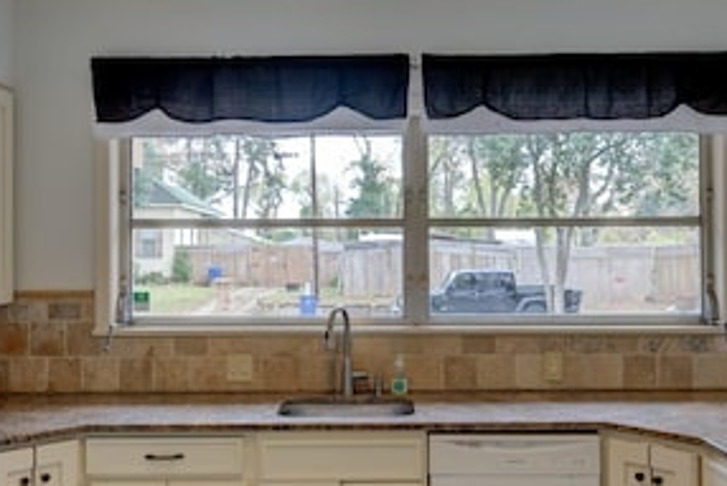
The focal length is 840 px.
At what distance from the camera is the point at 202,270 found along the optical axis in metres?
3.56

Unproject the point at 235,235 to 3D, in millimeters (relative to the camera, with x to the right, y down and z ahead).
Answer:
(-542, -31, 3560)

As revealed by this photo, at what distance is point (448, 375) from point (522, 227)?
0.69 m

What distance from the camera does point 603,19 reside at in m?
3.43

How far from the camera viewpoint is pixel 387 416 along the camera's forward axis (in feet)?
9.67

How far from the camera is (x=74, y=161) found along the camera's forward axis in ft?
11.4

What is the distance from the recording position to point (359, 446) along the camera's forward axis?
283cm

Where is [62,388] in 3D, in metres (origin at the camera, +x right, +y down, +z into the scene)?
(-1.23, 0.59, 3.43)

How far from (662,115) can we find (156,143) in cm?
210

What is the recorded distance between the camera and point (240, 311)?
3.54 metres

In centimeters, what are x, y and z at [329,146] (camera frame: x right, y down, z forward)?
(-14, -41, 354)

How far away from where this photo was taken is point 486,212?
11.5ft

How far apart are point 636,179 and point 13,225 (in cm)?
259

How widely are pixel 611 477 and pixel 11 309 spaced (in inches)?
95.3

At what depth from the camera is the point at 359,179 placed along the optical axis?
3.53 meters

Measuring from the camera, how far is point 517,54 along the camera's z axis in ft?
11.2

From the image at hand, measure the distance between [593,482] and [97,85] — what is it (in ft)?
7.96

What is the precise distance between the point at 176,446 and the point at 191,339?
66 centimetres
